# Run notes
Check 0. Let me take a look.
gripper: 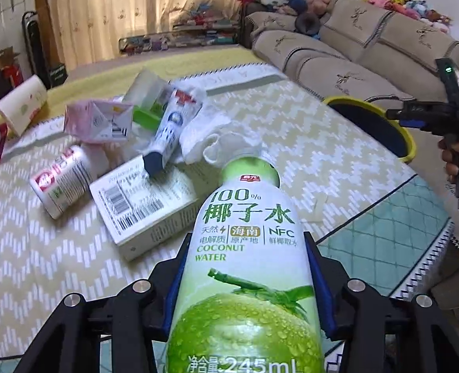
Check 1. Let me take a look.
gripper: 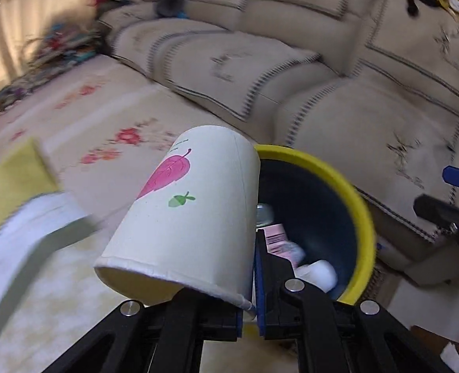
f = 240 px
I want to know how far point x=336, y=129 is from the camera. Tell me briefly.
Around 683 millimeters.
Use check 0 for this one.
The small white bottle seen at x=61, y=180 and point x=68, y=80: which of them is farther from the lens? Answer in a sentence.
Point x=68, y=80 is farther.
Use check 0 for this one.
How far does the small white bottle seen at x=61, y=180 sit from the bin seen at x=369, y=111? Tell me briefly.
Estimated: 631 millimeters.
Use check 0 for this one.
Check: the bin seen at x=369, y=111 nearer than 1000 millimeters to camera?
yes
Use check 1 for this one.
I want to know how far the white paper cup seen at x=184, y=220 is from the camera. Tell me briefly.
Around 81 millimeters.
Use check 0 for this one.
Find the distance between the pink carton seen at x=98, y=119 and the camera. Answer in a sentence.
The pink carton seen at x=98, y=119 sits about 193 millimeters away.
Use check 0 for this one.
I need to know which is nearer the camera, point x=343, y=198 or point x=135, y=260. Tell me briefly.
point x=135, y=260
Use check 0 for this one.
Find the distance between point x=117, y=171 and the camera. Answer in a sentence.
Its depth is about 207 millimeters.
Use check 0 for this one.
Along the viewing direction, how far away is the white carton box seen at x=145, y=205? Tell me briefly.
Roughly 185 millimeters.
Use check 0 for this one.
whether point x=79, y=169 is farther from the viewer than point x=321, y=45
no
